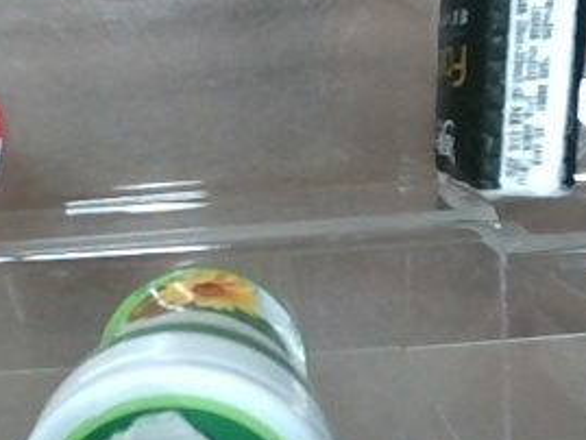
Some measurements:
Comparing the spot at pixel [414, 218] and the spot at pixel [184, 5], the more distant object is the spot at pixel [184, 5].
Looking through the camera, the spot at pixel [251, 94] is about 0.350m away.
The z-distance from the camera to the spot at pixel [179, 31] is 0.345m.
In this image, the depth of the spot at pixel [380, 425] is roughly 0.229m.
The spot at pixel [574, 240] lies at a distance from the spot at pixel [179, 31] of about 0.193m.
The picture puts the spot at pixel [214, 327] at a depth of 0.153m.
The scene depth at the spot at pixel [574, 240] is 0.214m.
